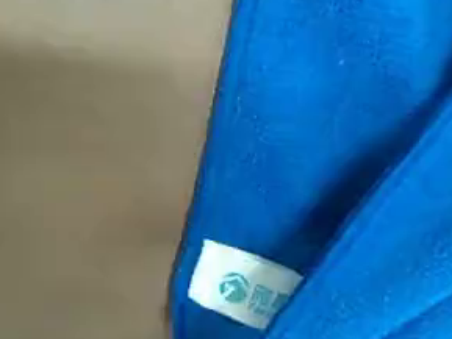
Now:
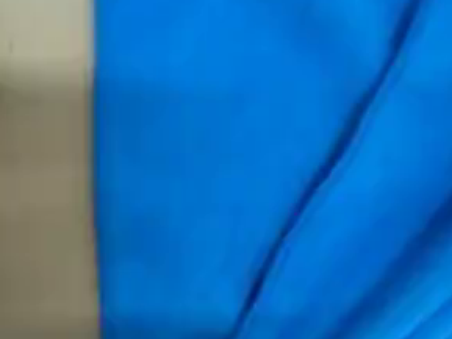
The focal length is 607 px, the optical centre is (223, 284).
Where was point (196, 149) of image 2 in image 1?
out of view
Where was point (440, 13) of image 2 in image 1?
out of view
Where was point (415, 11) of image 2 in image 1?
out of view
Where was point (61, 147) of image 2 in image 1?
out of view
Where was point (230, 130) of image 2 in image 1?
out of view
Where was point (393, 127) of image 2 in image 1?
out of view
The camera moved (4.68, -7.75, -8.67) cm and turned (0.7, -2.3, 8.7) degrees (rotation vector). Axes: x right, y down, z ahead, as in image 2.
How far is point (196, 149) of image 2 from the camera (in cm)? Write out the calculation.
Match in image 1: out of view, so can't triangulate
Depth ≈ 22.6 cm
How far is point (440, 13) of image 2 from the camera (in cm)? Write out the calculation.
Match in image 1: out of view, so can't triangulate
Depth ≈ 23.0 cm
